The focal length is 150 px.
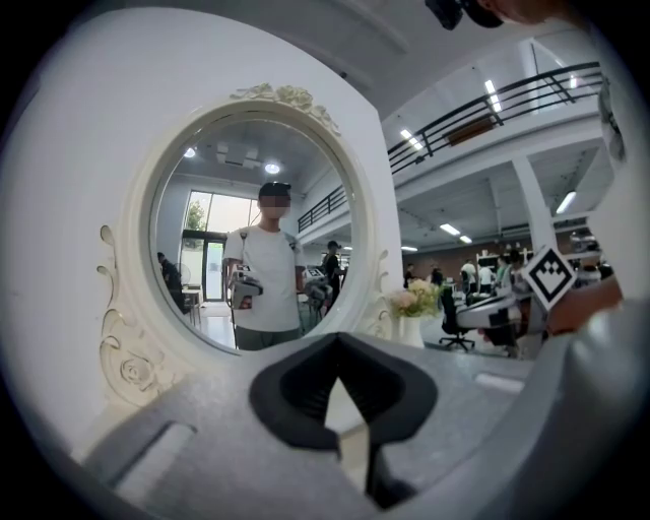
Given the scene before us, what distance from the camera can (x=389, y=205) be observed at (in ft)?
1.841

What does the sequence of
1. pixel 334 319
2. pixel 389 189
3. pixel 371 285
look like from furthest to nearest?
pixel 389 189 → pixel 371 285 → pixel 334 319

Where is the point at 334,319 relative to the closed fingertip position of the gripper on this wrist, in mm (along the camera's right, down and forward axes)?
(2, 89, 226)

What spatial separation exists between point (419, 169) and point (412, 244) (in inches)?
132.03

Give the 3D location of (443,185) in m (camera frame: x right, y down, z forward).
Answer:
(1.738, -1.105, 1.922)

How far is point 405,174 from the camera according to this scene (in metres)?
2.339

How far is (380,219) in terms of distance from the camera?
19.80 inches

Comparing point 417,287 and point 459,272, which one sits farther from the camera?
point 459,272

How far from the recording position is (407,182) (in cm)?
236.1

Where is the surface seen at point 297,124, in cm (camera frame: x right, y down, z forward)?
(-9.1, -36.7, 34.2)

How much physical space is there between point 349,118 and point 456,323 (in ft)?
10.722

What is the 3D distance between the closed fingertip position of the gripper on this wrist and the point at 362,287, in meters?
0.273

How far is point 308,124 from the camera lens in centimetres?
34.7

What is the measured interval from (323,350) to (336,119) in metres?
0.634

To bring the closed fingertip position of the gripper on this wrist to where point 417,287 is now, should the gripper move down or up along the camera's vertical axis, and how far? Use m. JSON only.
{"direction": "down", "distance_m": 0.044}

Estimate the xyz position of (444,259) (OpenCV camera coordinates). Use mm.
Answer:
(4224, 90, 4930)

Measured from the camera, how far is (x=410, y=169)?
2.248 m

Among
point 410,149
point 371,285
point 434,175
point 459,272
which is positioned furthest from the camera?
point 459,272

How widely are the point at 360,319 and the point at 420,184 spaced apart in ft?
8.786

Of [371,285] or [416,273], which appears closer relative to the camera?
[371,285]

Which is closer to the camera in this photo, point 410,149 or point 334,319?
point 334,319

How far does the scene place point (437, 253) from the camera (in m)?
5.061

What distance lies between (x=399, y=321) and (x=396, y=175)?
2.850 metres

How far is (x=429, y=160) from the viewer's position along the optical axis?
1952 millimetres

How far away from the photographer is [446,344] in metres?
2.273

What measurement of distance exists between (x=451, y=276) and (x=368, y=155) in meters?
6.083

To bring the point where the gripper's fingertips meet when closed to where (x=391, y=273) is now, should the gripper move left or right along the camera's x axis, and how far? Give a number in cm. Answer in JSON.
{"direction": "right", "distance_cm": 20.5}
